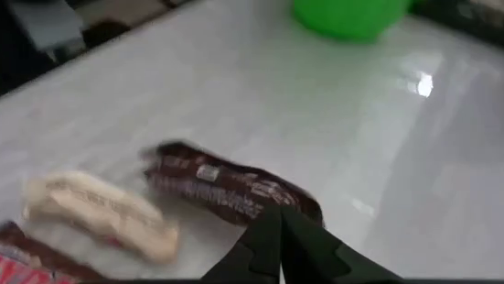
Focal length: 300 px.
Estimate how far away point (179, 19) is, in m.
0.277
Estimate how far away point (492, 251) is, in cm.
17.1
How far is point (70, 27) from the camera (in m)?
0.241
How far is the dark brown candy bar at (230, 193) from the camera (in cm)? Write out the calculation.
True size ≈ 2.8 cm
Opposite edges: (222, 218), (241, 164)
Size in the image = √((241 − 222)² + (218 − 164)²) = 57 px
Depth = focal length × true size ÷ size in the image = 300 × 2.8 ÷ 57 = 14.7 cm
